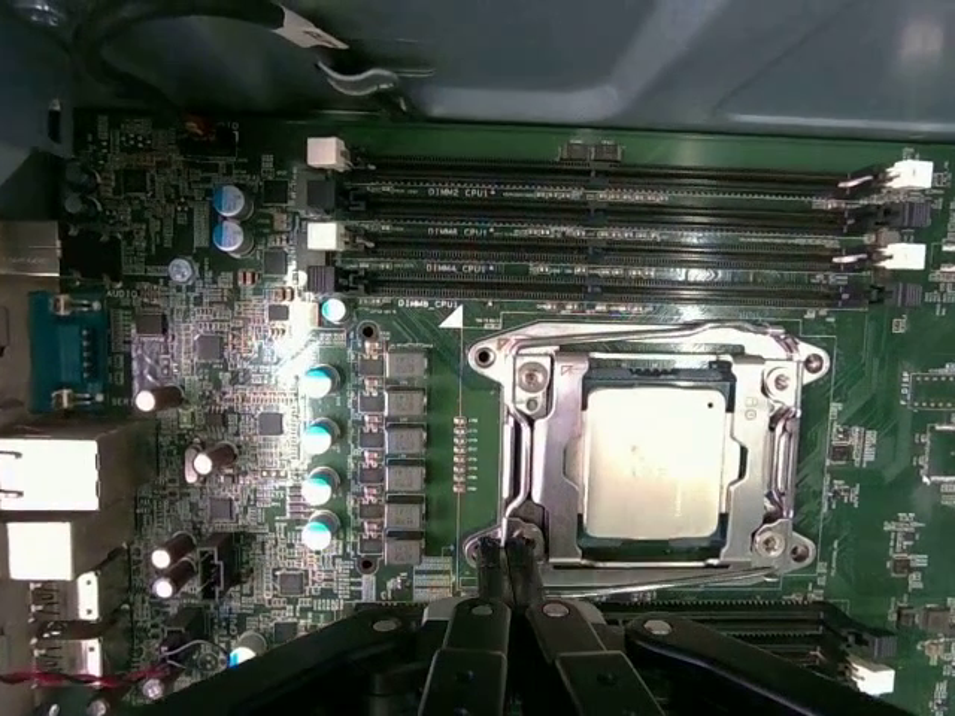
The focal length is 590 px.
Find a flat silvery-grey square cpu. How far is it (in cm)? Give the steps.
Position in the image: (655, 454)
Endpoints: (660, 387), (660, 537)
Apparent size = 537 - 387 = 150 px
Actual size: about 4.3 cm
Depth = focal length * actual size / apparent size = 590 * 4.3 / 150 = 16.9 cm
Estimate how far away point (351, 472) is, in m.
0.168
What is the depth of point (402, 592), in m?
0.172
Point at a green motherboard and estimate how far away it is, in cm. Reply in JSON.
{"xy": [179, 360], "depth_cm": 16.3}
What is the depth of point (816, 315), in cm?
17.0
